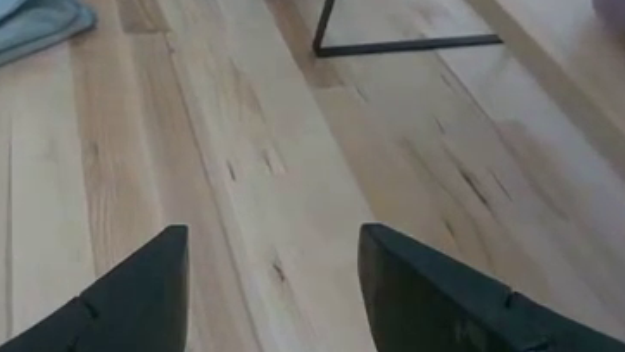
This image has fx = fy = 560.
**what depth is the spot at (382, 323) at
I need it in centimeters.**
I'd estimate 9.7 centimeters.

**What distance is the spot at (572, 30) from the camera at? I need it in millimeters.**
That's 275 millimeters.

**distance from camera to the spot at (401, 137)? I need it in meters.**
It's roughly 0.426 meters from the lens.

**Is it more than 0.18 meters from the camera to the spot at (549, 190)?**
yep

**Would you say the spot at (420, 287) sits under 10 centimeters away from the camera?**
yep

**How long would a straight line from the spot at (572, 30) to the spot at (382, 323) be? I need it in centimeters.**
My estimate is 22.6 centimeters.

